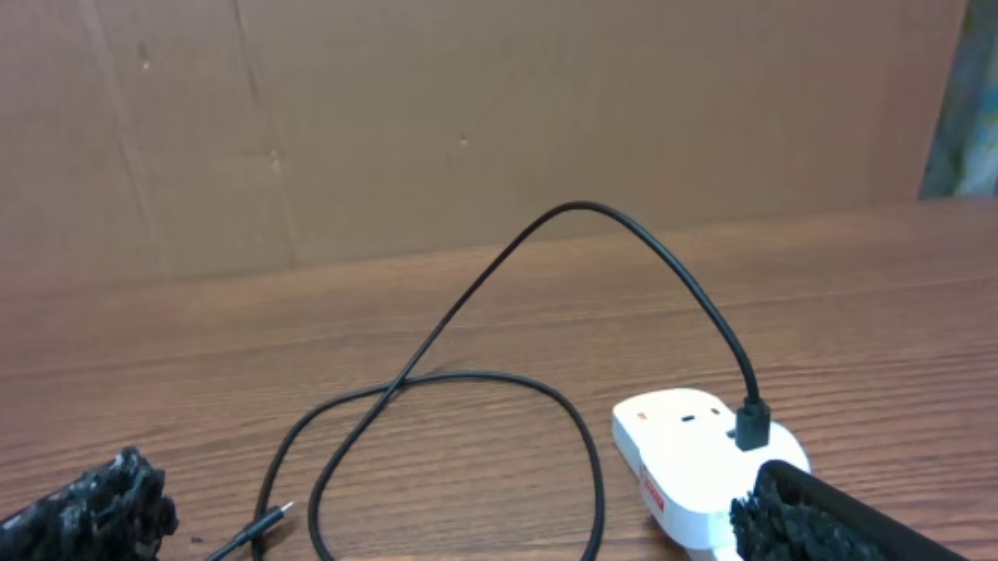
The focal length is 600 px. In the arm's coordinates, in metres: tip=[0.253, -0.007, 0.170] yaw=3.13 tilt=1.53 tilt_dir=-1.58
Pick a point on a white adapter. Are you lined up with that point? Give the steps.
White adapter: at (695, 471)
Where the gripper would land, going straight down: below the picture
Gap right in the picture ≈ 0.087 m
Gap up in the picture ≈ 0.123 m
Picture right, in the arm's axes = (cos(yaw), sin(yaw)) = (cos(3.13), sin(3.13)) = (-1.000, 0.012)
Picture up, in the arm's axes = (-sin(yaw), cos(yaw)) = (-0.012, -1.000)
Move = gap right * picture right + gap up * picture up = 0.087 * (-1.000, 0.012) + 0.123 * (-0.012, -1.000) = (-0.088, -0.122) m
Goal = tip + move = (0.253, -0.007) + (-0.088, -0.122) = (0.165, -0.129) m
Length of the move = sqrt((-0.088)^2 + (-0.122)^2) = 0.150 m
Lined up (within 0.02 m)? 0.150 >= 0.02, so no
